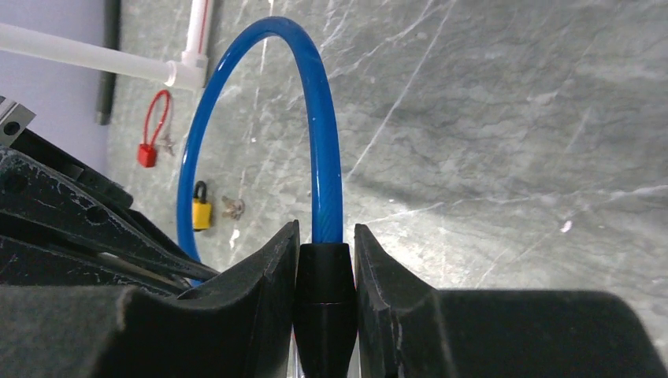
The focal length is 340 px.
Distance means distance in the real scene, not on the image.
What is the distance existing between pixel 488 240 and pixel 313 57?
180mm

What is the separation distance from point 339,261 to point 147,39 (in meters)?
0.644

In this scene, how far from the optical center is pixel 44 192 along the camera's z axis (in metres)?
0.135

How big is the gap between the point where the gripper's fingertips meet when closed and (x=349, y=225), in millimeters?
180

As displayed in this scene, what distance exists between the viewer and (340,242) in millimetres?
132

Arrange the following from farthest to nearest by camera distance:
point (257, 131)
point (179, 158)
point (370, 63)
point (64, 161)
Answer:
1. point (179, 158)
2. point (257, 131)
3. point (370, 63)
4. point (64, 161)

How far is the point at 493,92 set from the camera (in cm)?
24.2

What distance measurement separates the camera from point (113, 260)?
16.4 centimetres

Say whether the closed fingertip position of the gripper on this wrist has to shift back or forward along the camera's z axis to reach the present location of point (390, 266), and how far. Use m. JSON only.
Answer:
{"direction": "back", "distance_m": 0.055}

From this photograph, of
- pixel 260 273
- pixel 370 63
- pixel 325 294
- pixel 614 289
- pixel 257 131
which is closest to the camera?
pixel 260 273

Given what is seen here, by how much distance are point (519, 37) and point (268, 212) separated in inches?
11.84

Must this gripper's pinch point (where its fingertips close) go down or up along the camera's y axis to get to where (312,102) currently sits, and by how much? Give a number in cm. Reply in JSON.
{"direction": "up", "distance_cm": 5.5}

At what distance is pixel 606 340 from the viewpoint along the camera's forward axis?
0.031m

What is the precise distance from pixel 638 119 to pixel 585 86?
0.034 meters

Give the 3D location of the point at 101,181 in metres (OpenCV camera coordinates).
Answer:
(-0.132, -0.003, 0.187)

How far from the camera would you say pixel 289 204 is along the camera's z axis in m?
0.381

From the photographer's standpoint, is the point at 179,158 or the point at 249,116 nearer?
the point at 249,116

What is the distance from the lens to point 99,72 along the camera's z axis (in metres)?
0.710

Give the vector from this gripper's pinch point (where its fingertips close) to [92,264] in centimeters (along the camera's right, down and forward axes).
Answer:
(-10.7, 1.7, 0.5)

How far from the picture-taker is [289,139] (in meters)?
0.377

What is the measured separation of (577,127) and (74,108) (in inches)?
33.94

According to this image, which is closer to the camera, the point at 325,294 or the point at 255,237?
the point at 325,294

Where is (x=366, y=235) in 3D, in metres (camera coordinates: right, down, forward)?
(0.010, 0.017, 0.125)

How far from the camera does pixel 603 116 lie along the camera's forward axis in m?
0.203

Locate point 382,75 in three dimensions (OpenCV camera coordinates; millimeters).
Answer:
(37, -97, 298)

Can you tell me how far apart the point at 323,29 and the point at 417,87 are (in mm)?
125

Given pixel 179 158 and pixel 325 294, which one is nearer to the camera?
pixel 325 294
